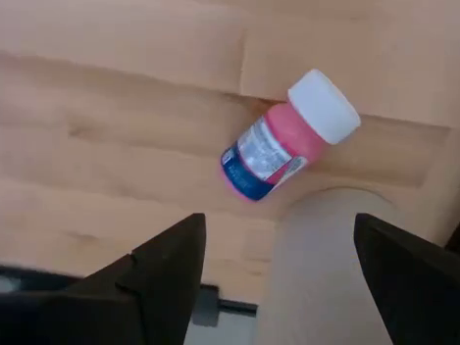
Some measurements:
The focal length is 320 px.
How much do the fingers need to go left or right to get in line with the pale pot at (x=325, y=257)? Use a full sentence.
Taken left-right from the claw, the pale pot is located 2.7 centimeters right.
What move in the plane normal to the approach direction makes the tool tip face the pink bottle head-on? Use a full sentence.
The horizontal and vertical correction to target the pink bottle is 0.6 centimeters right and 1.4 centimeters up.
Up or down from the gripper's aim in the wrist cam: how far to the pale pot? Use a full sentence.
Looking through the wrist camera, the vertical separation between the gripper's forward line and the pale pot is 4.4 centimeters down.
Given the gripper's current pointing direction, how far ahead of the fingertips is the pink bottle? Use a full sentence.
The fingertips would draw even with the pink bottle after a forward move of 6.1 centimeters.
